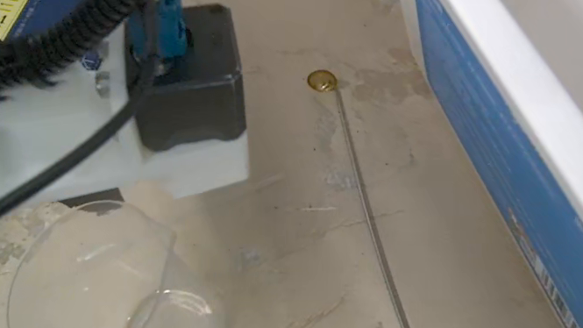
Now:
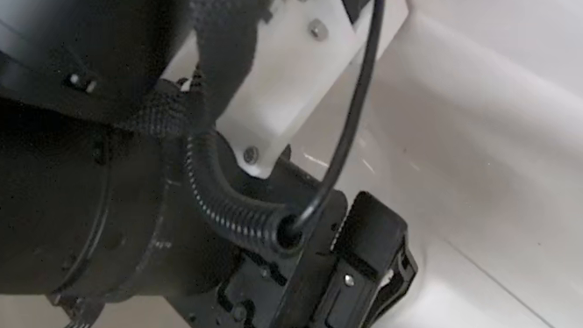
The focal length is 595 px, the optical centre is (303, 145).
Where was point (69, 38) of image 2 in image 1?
moved
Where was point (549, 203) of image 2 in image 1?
out of view
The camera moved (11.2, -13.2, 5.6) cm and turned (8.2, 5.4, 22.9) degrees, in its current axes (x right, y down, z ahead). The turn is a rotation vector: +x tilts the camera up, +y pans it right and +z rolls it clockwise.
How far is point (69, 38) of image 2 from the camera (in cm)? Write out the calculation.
Same point in image 1: it moved, so can't triangulate
Estimated depth ≈ 11.3 cm
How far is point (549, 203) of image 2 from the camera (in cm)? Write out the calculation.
Same point in image 1: out of view, so can't triangulate
Estimated depth ≈ 25.7 cm
